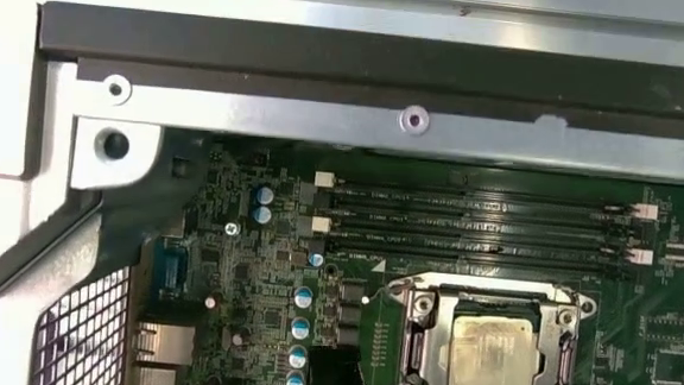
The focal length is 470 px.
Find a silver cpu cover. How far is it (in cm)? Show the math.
Location: (489, 341)
Edge pixels: (404, 340), (573, 359)
Span in the image = sqrt((573 - 404)^2 + (359 - 340)^2) = 170 px
Physical span: about 8.2 cm
Depth = focal length * physical span / span in the image = 470 * 8.2 / 170 = 22.7 cm
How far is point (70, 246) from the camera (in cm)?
9.4
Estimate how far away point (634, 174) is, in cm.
8.0
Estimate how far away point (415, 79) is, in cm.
7.7
